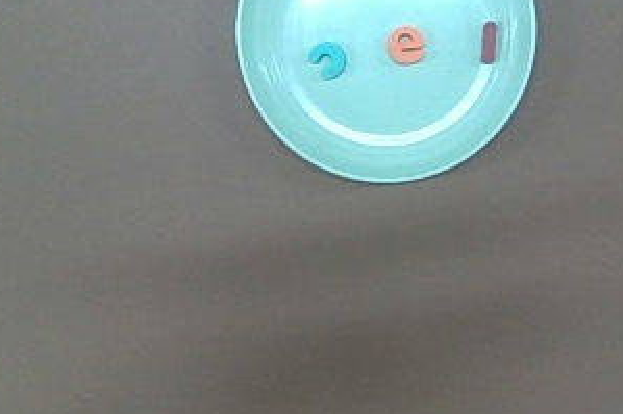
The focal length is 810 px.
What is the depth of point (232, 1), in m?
0.549
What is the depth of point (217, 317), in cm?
58.8
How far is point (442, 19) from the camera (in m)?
0.548
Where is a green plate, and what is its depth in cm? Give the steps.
Position in the image: (384, 30)
Edge pixels: (236, 31), (536, 31)
Apparent size = 536 - 236 = 300 px
True size ≈ 19.8 cm
Distance from the camera = focal length × true size / apparent size = 810 × 19.8 / 300 = 53.5 cm
